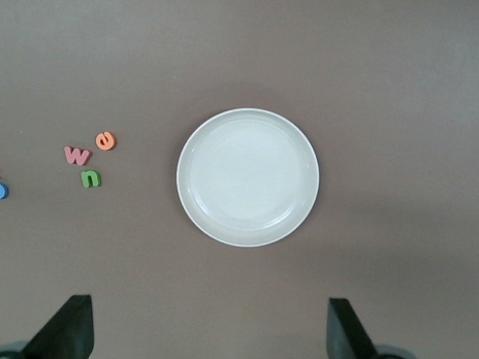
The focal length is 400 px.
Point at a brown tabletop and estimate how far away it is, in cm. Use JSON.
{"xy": [403, 36], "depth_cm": 54.1}
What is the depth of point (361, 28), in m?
0.54
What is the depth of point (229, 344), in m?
0.63
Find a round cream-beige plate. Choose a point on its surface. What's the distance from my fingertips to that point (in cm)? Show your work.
Where the fingertips would meet: at (213, 306), depth ≈ 16.4 cm
Round cream-beige plate: at (248, 177), depth ≈ 57.5 cm
Forward = object depth - fingertip depth = 57.5 - 16.4 = 41.1 cm
Right of the fingertips ≈ 2.3 cm
Down from the fingertips ≈ -3.6 cm
Total distance = √(forward² + right² + down²) = √(41.1² + 2.3² + (-3.6)²) = 41.3 cm
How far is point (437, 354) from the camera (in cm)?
61.9
